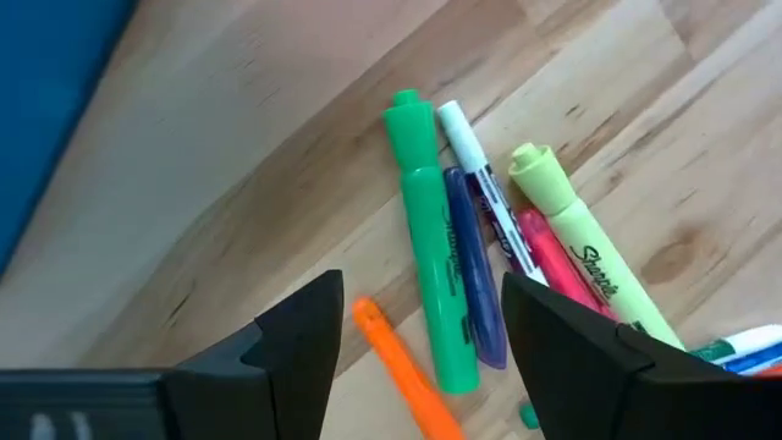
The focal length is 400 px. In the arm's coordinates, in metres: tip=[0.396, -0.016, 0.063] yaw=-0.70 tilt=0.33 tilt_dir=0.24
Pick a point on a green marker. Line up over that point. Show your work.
Green marker: pixel (430, 256)
Where the gripper would land: (391, 258)
Offset right in the image ≈ 0.012 m
Offset up in the image ≈ 0.003 m
Image right, in the arm's axes = (cos(yaw), sin(yaw)) = (cos(-0.70), sin(-0.70)) = (0.765, -0.644)
Image up, in the arm's axes = (-sin(yaw), cos(yaw)) = (0.644, 0.765)
Move = offset right × image right + offset up × image up = 0.012 × (0.765, -0.644) + 0.003 × (0.644, 0.765) = (0.011, -0.005) m
Goal = tip + move = (0.396, -0.016) + (0.011, -0.005) = (0.407, -0.021) m
Distance to move = √(0.011² + (-0.005)²) = 0.012 m
Lined up before the move (within 0.02 m)? 0.012 < 0.02, so yes
